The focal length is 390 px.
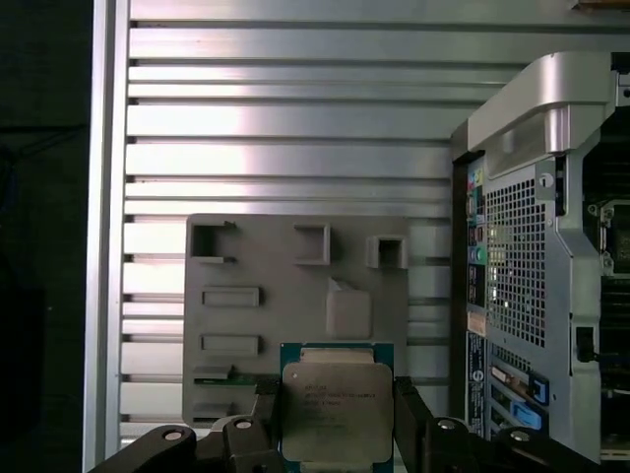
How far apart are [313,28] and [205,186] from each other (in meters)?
0.196

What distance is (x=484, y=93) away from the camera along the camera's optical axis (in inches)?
15.50

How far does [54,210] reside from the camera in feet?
4.041

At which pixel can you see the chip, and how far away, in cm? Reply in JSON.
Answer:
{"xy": [335, 406], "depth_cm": 15.0}

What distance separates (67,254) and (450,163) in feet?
4.093

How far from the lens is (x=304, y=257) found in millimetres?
383

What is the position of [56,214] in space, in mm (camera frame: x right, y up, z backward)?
(-816, 84, -1232)

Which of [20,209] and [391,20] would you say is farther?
[20,209]

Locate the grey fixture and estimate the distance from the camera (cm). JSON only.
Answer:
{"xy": [296, 286], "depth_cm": 38.2}

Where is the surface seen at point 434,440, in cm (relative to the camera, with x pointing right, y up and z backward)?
(3.2, -5.2, -10.1)

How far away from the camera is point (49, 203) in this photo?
4.042 feet

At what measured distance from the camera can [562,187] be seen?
9.35 inches

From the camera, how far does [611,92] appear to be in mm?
223

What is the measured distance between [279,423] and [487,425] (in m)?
0.303

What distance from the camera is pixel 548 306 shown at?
0.240m

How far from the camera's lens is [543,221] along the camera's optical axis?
0.248 m

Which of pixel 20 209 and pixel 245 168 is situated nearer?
pixel 245 168

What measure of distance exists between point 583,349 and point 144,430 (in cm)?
38.2

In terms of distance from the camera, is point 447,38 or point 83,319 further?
point 83,319
